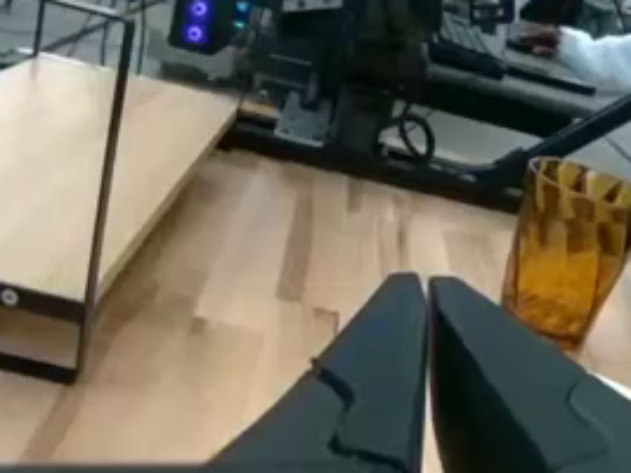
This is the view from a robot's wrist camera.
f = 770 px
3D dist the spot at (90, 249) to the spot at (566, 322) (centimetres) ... 35.1
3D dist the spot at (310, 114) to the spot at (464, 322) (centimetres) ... 75.5
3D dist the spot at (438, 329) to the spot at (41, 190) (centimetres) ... 41.1
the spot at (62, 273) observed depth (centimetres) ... 39.0
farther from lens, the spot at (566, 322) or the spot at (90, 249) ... spot at (566, 322)
